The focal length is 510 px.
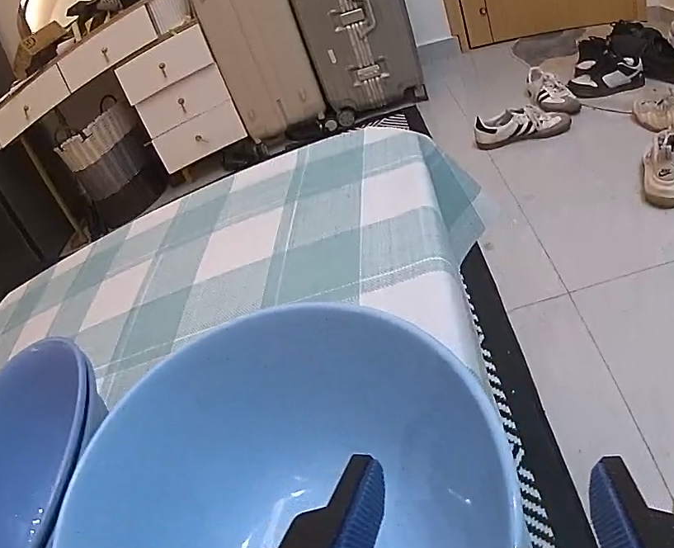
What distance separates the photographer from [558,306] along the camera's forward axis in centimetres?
91.5

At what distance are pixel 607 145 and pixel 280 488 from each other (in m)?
1.381

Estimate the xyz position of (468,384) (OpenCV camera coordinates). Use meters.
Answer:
(0.040, 0.034, 0.148)

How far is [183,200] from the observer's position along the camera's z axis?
634mm

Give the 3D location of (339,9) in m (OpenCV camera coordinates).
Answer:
(-0.053, -0.959, 1.675)

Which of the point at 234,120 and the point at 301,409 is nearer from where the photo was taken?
the point at 301,409

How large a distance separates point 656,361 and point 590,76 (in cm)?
120.8

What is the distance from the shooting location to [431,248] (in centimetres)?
36.7

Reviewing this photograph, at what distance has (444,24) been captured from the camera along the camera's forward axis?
2233 mm

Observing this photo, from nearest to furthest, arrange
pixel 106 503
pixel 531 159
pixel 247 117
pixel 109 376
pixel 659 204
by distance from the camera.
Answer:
pixel 106 503
pixel 109 376
pixel 659 204
pixel 531 159
pixel 247 117

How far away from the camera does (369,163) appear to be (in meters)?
0.507

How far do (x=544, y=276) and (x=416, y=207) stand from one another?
2.224 feet

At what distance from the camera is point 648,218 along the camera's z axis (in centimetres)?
99.6

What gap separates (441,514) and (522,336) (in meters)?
0.793

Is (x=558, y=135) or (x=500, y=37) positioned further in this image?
(x=500, y=37)

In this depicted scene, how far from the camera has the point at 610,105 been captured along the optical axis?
4.650 ft

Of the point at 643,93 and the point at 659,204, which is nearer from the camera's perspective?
the point at 659,204

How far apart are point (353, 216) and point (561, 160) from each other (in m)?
1.061

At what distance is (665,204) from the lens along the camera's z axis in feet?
3.249

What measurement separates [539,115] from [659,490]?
3.949ft

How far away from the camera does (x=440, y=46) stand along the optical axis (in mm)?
2301

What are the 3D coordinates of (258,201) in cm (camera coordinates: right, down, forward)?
(-8.6, -7.7, 53.6)

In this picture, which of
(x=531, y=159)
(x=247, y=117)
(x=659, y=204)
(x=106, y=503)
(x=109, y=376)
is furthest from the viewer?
(x=247, y=117)
